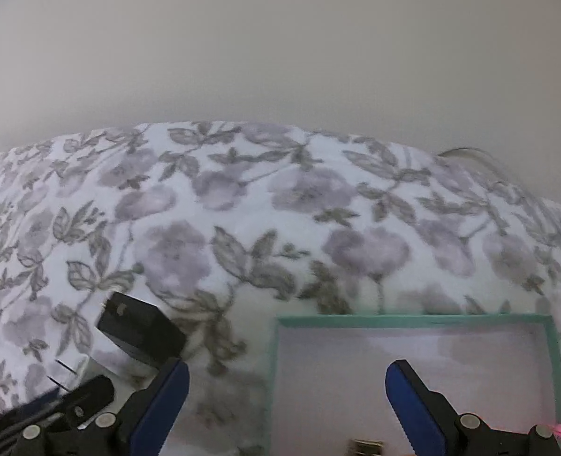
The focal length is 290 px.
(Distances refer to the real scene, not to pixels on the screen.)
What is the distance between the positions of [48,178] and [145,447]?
0.417 meters

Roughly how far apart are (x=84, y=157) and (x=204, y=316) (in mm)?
307

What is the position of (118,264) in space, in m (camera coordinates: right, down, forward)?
(-0.140, 0.026, 0.221)

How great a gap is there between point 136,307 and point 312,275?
0.407ft

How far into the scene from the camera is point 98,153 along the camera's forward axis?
13.00 inches

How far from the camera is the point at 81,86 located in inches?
13.45

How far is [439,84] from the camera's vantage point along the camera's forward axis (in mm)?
268

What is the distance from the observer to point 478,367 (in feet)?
0.524

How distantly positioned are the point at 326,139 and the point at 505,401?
310 mm

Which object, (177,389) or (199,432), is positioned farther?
(199,432)

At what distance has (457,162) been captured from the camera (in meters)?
0.305

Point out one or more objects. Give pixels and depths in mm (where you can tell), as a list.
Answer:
- green box (557, 364)
- floral blanket (233, 214): 248 mm

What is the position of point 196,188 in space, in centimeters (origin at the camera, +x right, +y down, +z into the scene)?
(-8.1, -4.0, 27.1)

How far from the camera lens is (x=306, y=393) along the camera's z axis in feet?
0.517

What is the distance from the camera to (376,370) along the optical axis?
16.5 centimetres

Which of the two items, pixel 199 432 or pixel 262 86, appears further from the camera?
pixel 262 86

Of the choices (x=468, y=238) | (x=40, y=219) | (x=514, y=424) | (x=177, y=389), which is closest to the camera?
(x=177, y=389)

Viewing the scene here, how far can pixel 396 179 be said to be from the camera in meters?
0.277
